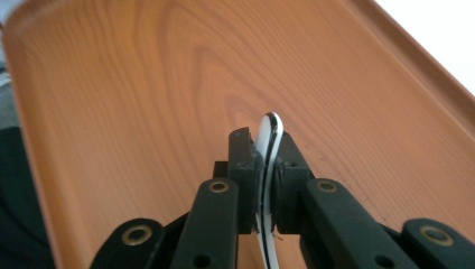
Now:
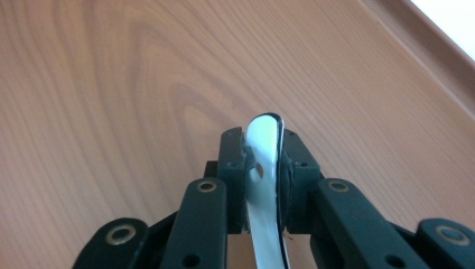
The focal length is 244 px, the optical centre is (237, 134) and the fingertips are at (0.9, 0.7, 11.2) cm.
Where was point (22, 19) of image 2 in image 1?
[110, 41]
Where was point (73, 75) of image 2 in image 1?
[148, 84]
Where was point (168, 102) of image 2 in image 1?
[223, 108]
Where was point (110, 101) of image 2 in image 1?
[177, 106]
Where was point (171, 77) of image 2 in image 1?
[225, 90]
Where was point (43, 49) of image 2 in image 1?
[125, 64]
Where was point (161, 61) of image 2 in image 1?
[218, 76]
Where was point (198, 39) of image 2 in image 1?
[247, 61]
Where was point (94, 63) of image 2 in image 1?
[165, 76]
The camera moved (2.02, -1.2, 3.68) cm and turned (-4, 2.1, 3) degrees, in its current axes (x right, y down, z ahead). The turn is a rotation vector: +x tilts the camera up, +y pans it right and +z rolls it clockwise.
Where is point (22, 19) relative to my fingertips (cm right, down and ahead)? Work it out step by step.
In image 1: (110, 41)
Lens distortion: small
Without the rotation = (110, 41) rotated by (4, -2.1, -3) degrees = (89, 26)
Parallax in x = 89 - 22 = 67 px
Pixels from centre = 89 - 237 = -148 px
Depth = (focal length * move right - pixels from centre * move ahead) / parallax = (244 * 2.02 - (-148) * 3.68) / 67 = (492.88 - (-544.64)) / 67 = 1037.52 / 67 = 15.5 cm
Right of the camera = (x - centre x) * depth / focal length = (22 - 237) * 15.5 / 244 = -13.7 cm
Down from the camera = (y - centre y) * depth / focal length = (19 - 134) * 15.5 / 244 = -7.3 cm
From the fingertips = (right, down, depth) - fingertips = (-13.7, -7.3, 15.5) - (0.9, 0.7, 11.2) = (-14.6, -8.0, 4.3) cm
Would the fingertips close on that exact spot? no
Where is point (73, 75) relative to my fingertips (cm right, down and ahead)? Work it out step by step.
In image 1: (148, 84)
Lens distortion: small
Without the rotation = (148, 84) rotated by (4, -2.1, -3) degrees = (133, 70)
Parallax in x = 133 - 73 = 60 px
Pixels from centre = 133 - 237 = -104 px
Depth = (focal length * move right - pixels from centre * move ahead) / parallax = (244 * 2.02 - (-104) * 3.68) / 60 = (492.88 - (-382.72)) / 60 = 875.6 / 60 = 14.6 cm
Right of the camera = (x - centre x) * depth / focal length = (73 - 237) * 14.6 / 244 = -9.8 cm
Down from the camera = (y - centre y) * depth / focal length = (75 - 134) * 14.6 / 244 = -3.5 cm
From the fingertips = (right, down, depth) - fingertips = (-9.8, -3.5, 14.6) - (0.9, 0.7, 11.2) = (-10.7, -4.2, 3.4) cm
Would the fingertips close on that exact spot? no
